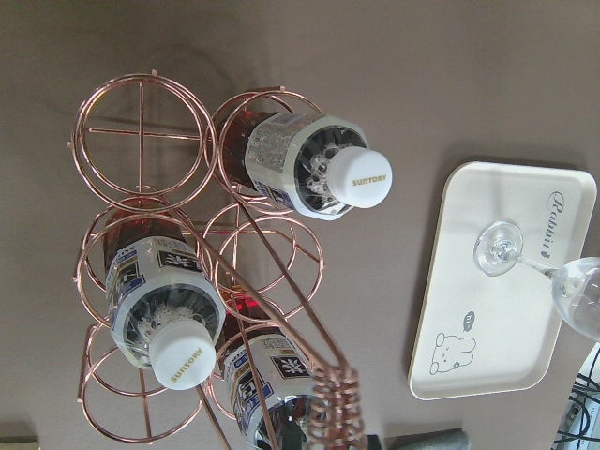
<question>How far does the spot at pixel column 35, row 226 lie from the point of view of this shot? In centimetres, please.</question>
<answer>38.1 centimetres.</answer>
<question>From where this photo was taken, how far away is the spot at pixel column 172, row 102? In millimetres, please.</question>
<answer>387 millimetres.</answer>
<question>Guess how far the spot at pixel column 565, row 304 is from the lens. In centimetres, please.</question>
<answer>40.8 centimetres.</answer>
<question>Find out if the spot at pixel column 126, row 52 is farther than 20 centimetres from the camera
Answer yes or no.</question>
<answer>Yes.</answer>
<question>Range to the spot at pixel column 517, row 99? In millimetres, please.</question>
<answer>488 millimetres.</answer>
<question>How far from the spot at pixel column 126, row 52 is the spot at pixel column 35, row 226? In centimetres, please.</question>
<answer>17.1 centimetres.</answer>
